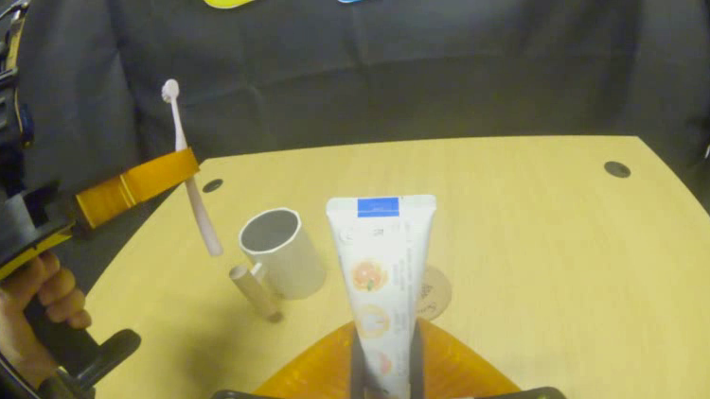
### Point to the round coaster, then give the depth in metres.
<434, 293>, 0.31 m

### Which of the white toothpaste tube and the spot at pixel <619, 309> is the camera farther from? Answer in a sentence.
The spot at pixel <619, 309> is farther.

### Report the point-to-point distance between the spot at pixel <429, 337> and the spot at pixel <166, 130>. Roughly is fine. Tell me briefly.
Just about 1.11 m.

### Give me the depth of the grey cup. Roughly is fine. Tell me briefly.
About 0.30 m from the camera.

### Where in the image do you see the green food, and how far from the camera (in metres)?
I can't see the green food here.

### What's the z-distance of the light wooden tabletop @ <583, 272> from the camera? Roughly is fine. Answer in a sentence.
The camera is 0.27 m from the light wooden tabletop @ <583, 272>.

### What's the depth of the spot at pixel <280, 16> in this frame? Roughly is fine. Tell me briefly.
Somewhere near 0.62 m.

